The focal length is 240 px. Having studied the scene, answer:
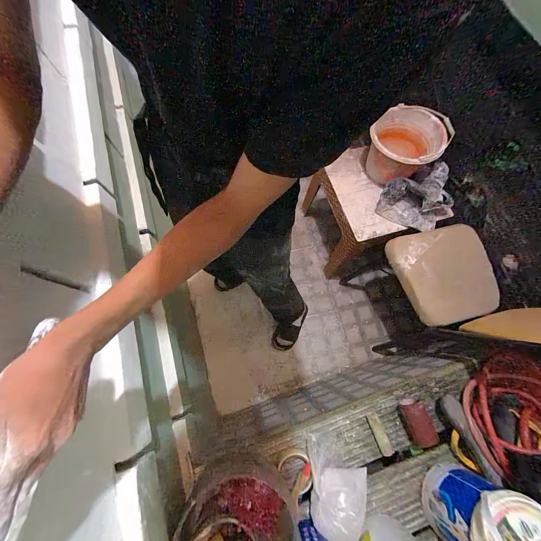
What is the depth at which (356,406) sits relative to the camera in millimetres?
698

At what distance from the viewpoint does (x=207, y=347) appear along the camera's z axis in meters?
1.213

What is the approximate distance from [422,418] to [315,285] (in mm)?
771

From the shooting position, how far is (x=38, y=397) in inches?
8.55

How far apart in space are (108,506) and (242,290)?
3.191 feet

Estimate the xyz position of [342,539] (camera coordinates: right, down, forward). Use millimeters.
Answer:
(164, 609, 543)

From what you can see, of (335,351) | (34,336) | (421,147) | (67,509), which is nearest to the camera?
(34,336)

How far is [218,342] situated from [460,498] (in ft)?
3.248

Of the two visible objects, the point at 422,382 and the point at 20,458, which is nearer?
the point at 20,458

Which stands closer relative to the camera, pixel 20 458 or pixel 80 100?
pixel 20 458

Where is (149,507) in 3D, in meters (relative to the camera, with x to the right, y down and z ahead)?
(-0.210, 0.411, 0.416)

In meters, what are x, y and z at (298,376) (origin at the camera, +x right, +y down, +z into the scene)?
(0.139, 0.524, 1.191)

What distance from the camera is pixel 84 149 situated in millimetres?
610

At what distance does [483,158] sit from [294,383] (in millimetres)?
1209

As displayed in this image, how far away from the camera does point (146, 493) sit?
42.4cm

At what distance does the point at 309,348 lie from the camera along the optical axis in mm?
1249

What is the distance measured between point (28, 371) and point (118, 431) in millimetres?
273

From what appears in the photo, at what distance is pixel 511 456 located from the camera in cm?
58.4

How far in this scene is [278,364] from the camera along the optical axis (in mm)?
1218

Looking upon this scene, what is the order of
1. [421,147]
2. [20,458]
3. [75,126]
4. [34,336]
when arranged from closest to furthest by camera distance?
1. [20,458]
2. [34,336]
3. [75,126]
4. [421,147]

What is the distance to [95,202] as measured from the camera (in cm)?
57.8

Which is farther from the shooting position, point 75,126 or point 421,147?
point 421,147

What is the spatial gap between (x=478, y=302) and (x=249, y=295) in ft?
3.193
